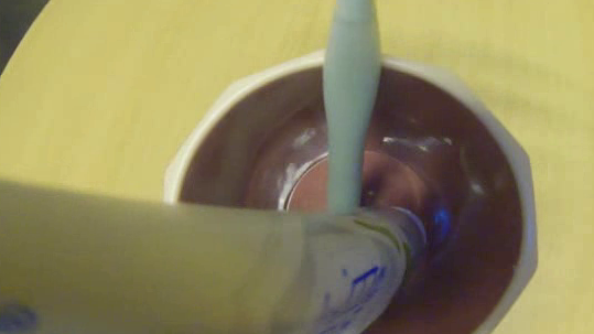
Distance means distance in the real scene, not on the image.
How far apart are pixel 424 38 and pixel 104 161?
0.242m

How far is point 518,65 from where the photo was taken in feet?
0.584

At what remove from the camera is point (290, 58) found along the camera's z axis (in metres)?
0.214

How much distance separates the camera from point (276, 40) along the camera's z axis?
22.1 cm

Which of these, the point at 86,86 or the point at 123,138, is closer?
the point at 123,138

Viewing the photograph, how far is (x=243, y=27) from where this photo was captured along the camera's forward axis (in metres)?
0.232

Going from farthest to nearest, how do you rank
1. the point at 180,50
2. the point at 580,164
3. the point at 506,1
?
1. the point at 180,50
2. the point at 506,1
3. the point at 580,164

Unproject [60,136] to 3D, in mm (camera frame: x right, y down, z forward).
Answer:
(-209, -25, 254)

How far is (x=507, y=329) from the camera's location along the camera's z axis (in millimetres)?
146

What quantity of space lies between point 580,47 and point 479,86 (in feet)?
0.309

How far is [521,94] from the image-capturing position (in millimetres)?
174

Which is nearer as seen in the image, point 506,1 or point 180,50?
point 506,1

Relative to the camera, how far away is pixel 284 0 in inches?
9.05

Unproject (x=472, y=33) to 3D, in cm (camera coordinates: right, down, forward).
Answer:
(10.9, -9.7, 19.0)

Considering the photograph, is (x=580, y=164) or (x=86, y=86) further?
(x=86, y=86)

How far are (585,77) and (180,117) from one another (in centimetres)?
27.2

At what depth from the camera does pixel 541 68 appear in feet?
0.570

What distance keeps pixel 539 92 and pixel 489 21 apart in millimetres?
65

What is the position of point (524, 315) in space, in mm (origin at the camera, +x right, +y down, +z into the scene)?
(117, 95, 145)

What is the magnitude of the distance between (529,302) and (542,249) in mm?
34

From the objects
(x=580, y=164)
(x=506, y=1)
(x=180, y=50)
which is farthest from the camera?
(x=180, y=50)

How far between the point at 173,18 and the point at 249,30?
0.260 ft

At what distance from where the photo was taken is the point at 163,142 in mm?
222
